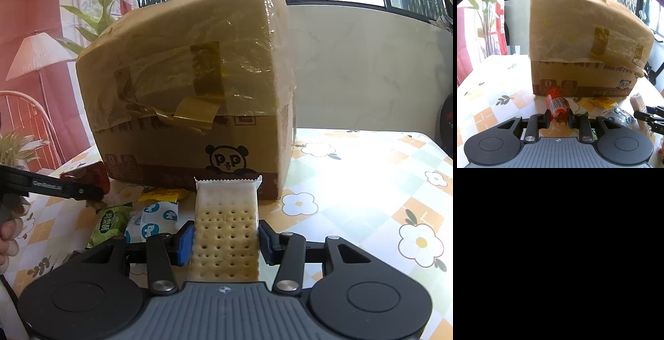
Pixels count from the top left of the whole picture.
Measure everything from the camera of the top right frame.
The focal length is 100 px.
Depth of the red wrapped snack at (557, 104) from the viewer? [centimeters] 12.7
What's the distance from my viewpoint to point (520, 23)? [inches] 39.7
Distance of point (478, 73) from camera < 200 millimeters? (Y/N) N
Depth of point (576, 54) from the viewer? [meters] 0.158
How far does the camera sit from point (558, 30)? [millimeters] 131
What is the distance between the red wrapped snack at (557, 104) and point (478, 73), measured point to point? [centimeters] 35.1
